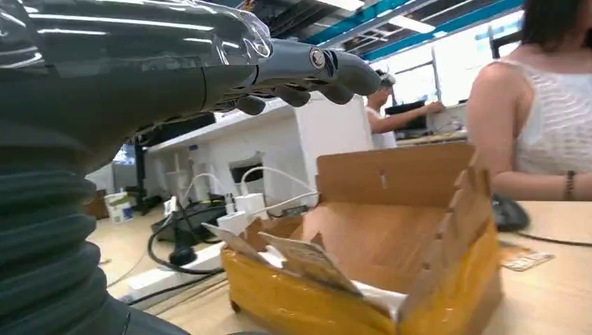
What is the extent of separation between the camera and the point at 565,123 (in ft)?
1.909

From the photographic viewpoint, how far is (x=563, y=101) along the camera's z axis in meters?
0.588

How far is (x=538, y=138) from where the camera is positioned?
1.980 feet
